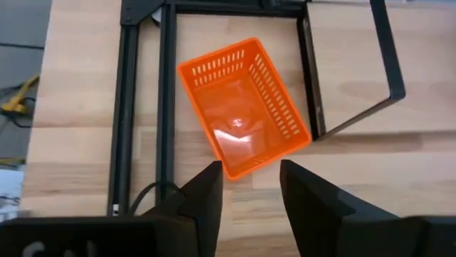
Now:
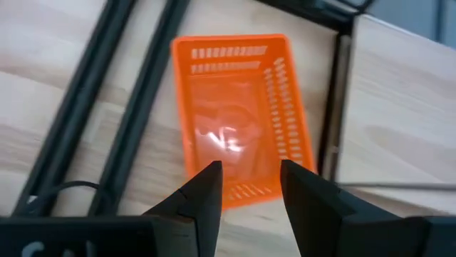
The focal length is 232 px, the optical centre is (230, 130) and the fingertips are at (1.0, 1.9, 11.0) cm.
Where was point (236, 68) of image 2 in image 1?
[227, 72]
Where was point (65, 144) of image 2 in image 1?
[125, 163]
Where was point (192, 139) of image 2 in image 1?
[212, 135]
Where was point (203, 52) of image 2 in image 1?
[200, 68]
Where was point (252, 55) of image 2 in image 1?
[235, 59]
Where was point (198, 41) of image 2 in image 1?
[194, 62]
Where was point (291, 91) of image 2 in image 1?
[272, 76]
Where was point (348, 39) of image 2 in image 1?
[305, 22]
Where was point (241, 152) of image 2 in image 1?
[252, 135]
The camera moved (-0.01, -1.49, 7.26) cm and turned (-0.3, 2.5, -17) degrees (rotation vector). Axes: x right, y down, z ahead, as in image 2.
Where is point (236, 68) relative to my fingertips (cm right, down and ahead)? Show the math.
Match in image 1: (227, 72)
Lens distortion: small
Without the rotation = (227, 72) rotated by (0.3, -2.5, 17) degrees = (234, 71)
Disparity in y = 71 - 68 = 3 px, too small to triangulate
Estimated depth ~ 25.9 cm
Right of the camera = (x - centre x) * depth / focal length = (236 - 230) * 25.9 / 232 = 0.7 cm
Down from the camera = (y - centre y) * depth / focal length = (68 - 130) * 25.9 / 232 = -6.9 cm
Offset = (right, down, depth) - fingertips = (0.7, -6.9, 25.9) - (1.0, 1.9, 11.0) = (-0.3, -8.8, 14.9) cm
Would the fingertips close on that exact spot? no
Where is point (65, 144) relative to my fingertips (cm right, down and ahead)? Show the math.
Match in image 1: (125, 163)
Lens distortion: small
Without the rotation = (125, 163) rotated by (0.3, -2.5, 17) degrees = (108, 128)
Disparity in x = 108 - 65 = 43 px
Pixels from centre = 108 - 230 = -122 px
Depth = (focal length * move right - pixels from centre * move ahead) / disparity = (232 * (-0.01) - (-122) * 7.26) / 43 = (-2.32 - (-885.72)) / 43 = 883.4 / 43 = 20.5 cm
Right of the camera ~ -14.7 cm
Down from the camera ~ 1.2 cm
Offset = (right, down, depth) - fingertips = (-14.7, 1.2, 20.5) - (1.0, 1.9, 11.0) = (-15.7, -0.7, 9.5) cm
Would the fingertips close on that exact spot? no
